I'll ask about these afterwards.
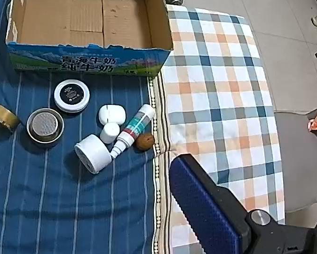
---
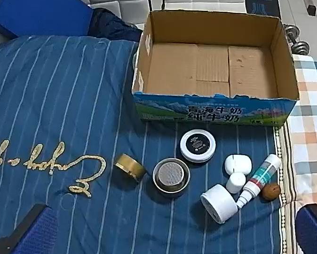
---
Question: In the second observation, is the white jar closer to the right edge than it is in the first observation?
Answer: Yes.

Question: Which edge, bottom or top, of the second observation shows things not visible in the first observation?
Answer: Top.

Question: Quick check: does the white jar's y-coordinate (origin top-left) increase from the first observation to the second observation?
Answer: Yes.

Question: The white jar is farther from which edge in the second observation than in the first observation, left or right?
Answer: Left.

